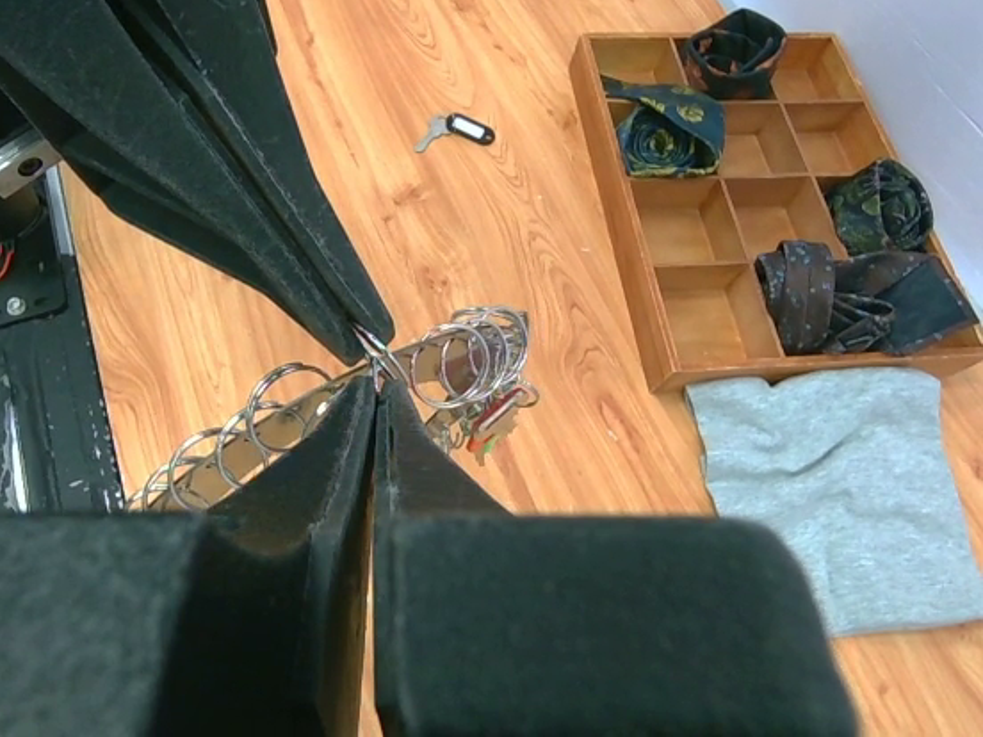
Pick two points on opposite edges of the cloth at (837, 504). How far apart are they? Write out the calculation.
Actual size ~ 17.9 cm
Edges: (809, 374), (866, 633)
Size in pixels = sqrt((866 - 809)**2 + (633 - 374)**2) = 265 px
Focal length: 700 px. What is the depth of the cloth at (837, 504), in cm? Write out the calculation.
Depth = focal length * actual size / size in pixels = 700 * 17.9 / 265 = 47.3 cm
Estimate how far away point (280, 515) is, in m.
0.077
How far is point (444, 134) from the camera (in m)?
0.653
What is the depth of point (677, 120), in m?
0.582
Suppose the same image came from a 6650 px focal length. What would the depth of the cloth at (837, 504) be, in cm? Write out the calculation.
Depth = focal length * actual size / size in pixels = 6650 * 17.9 / 265 = 449.2 cm
